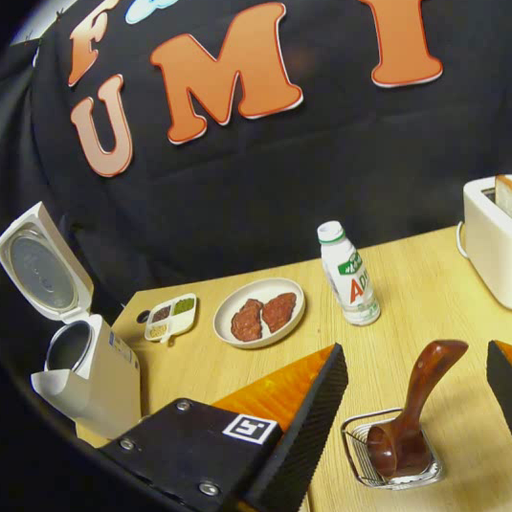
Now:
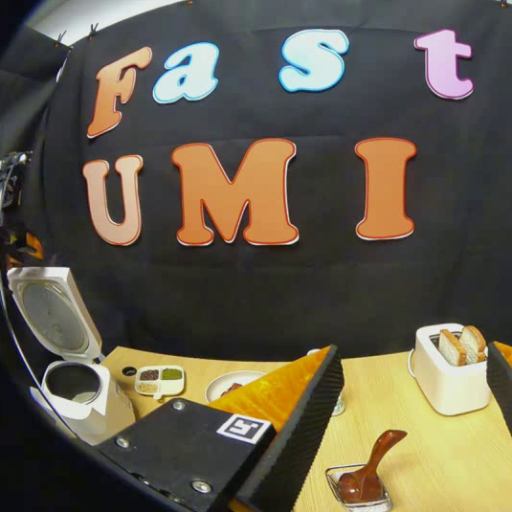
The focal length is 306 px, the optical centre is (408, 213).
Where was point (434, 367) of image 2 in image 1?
[495, 230]
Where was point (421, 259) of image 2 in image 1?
[457, 104]
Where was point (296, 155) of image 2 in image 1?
[286, 14]
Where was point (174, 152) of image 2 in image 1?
[153, 54]
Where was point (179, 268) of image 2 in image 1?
[178, 174]
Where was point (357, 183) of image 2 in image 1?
[364, 28]
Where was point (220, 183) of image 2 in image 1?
[205, 64]
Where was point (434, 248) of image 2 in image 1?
[470, 89]
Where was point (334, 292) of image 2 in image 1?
[357, 162]
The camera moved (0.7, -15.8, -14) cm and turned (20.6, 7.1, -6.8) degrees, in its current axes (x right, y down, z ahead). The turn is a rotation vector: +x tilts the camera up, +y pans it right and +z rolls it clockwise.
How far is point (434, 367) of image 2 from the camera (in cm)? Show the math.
Same point in image 1: (495, 230)
Lens distortion: too large to triangulate
Depth by eye ≈ 51.6 cm
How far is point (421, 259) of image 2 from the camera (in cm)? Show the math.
Same point in image 1: (457, 104)
Lens distortion: too large to triangulate
Depth by eye ≈ 88.8 cm
